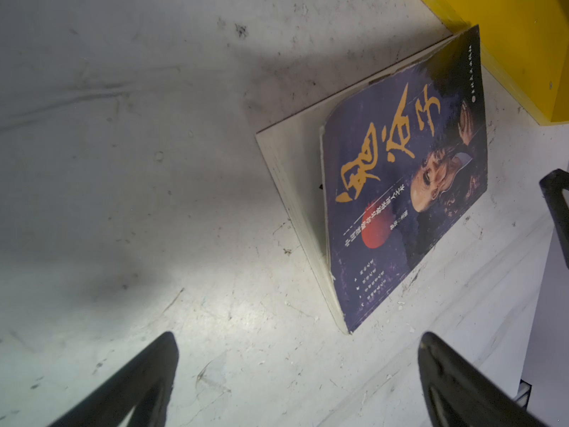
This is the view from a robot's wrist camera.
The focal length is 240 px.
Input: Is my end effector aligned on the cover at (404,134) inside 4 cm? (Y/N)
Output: N.
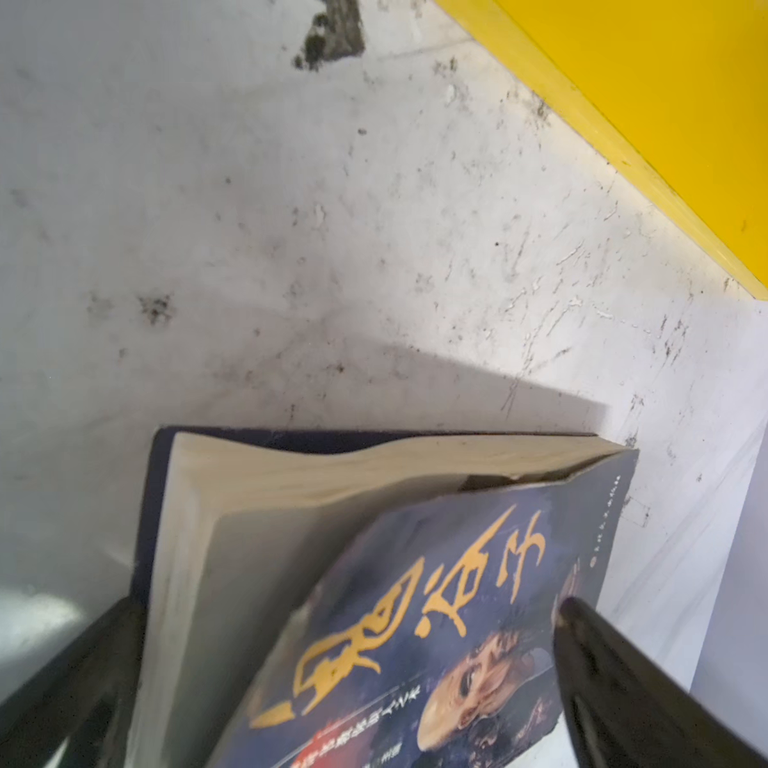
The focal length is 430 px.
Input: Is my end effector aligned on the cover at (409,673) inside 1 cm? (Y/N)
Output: N.
